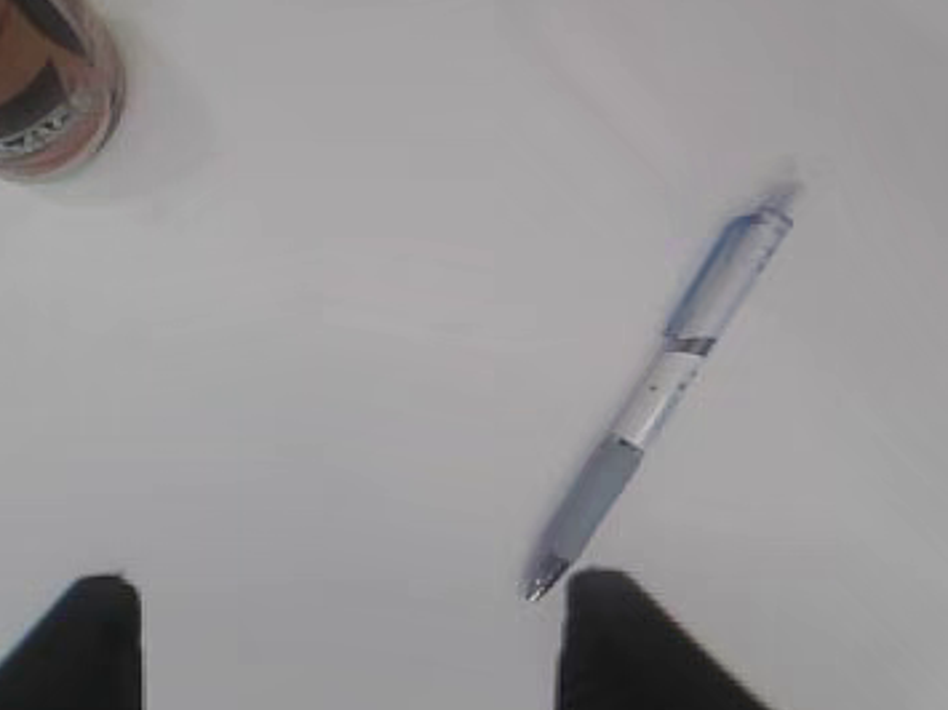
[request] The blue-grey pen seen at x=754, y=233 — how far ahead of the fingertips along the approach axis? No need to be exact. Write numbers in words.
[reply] two hundred seventy-nine millimetres
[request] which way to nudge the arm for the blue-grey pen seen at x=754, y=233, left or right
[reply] right
